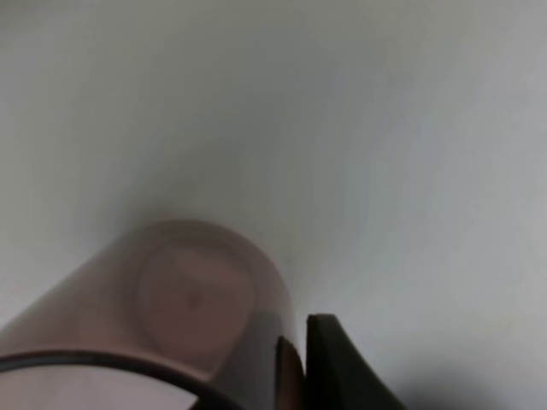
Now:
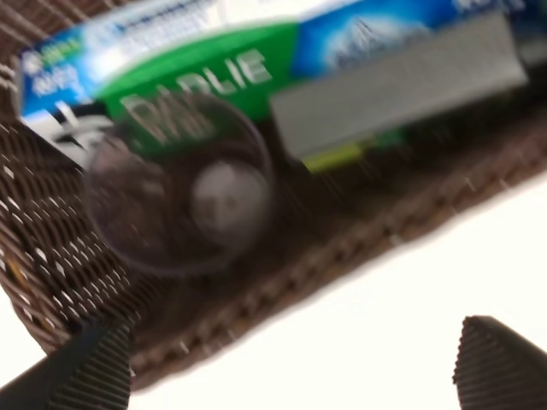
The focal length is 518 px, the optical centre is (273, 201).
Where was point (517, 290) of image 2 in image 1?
[474, 79]
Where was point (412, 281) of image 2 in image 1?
[297, 66]
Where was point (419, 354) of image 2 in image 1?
[305, 192]
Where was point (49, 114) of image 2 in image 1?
out of view
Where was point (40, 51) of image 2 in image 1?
out of view
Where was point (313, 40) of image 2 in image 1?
out of view
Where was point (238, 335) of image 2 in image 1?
out of view
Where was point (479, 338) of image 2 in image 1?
on the gripper
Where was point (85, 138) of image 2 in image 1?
out of view
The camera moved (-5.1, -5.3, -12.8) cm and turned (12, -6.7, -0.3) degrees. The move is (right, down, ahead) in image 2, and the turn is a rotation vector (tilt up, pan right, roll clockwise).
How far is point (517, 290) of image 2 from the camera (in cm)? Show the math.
Match in image 1: (474, 79)
Lens distortion: small
With the camera's turn undone = (474, 79) rotated by (-12, 6.7, 0.3) degrees = (541, 188)
Shift in y = 188 − 290 = -102 px
Pixels from centre = 188 − 201 = -13 px
Depth = (focal length × move down − pixels from centre × move ahead) / shift = (518 × (-5.3) − (-13) × (-12.8)) / (-102) = (-2745.4 − 166.4) / (-102) = -2911.8 / (-102) = 28.5 cm
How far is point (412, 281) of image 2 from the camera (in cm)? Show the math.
Match in image 1: (297, 66)
Lens distortion: small
With the camera's turn undone = (297, 66) rotated by (-12, 6.7, 0.3) degrees = (357, 177)
Shift in y = 177 − 281 = -104 px
Pixels from centre = 177 − 201 = -24 px
Depth = (focal length × move down − pixels from centre × move ahead) / shift = (518 × (-5.3) − (-24) × (-12.8)) / (-104) = (-2745.4 − 307.2) / (-104) = -3052.6 / (-104) = 29.4 cm
